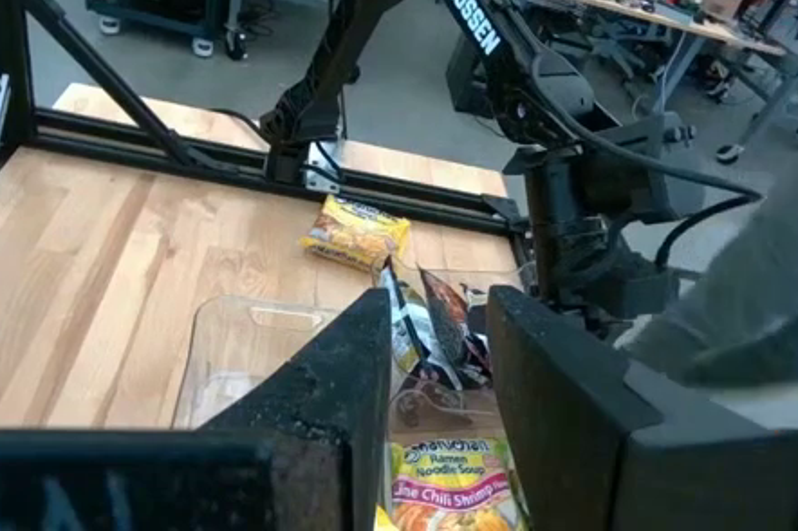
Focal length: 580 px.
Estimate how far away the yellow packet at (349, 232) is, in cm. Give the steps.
True span ≈ 12.1 cm
Edges: (316, 221), (401, 249)
Apparent span = √((401 - 316)² + (249 - 221)²) = 89 px
Depth = focal length · true span / apparent span = 580 · 12.1 / 89 = 78.9 cm
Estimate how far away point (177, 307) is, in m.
0.653
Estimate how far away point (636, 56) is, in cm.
425.7
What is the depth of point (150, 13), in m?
2.782
